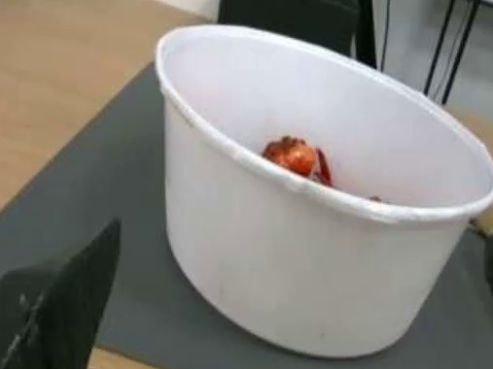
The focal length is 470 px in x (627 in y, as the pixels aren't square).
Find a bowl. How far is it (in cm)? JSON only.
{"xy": [314, 188], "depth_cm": 23.0}
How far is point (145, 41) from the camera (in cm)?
64.6
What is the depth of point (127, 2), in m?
0.75
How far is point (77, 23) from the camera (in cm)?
62.5
